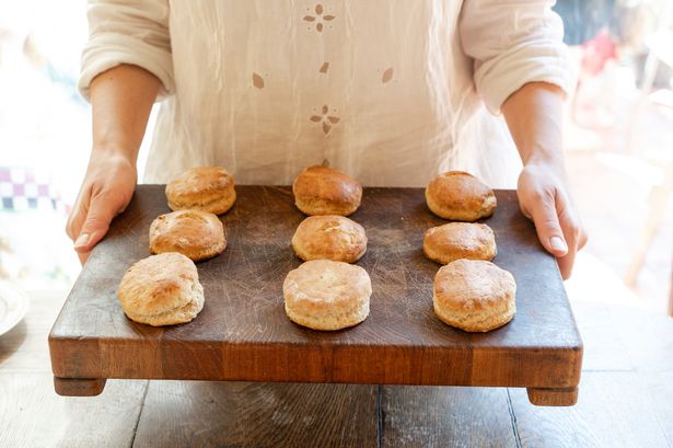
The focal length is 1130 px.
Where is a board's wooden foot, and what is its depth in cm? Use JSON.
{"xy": [79, 386], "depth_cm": 90.1}
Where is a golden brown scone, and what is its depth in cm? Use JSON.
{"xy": [327, 295], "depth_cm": 91.5}
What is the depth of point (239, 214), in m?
1.087
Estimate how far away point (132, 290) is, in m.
0.918
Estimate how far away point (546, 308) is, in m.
0.935
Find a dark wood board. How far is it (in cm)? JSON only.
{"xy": [303, 352], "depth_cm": 89.3}
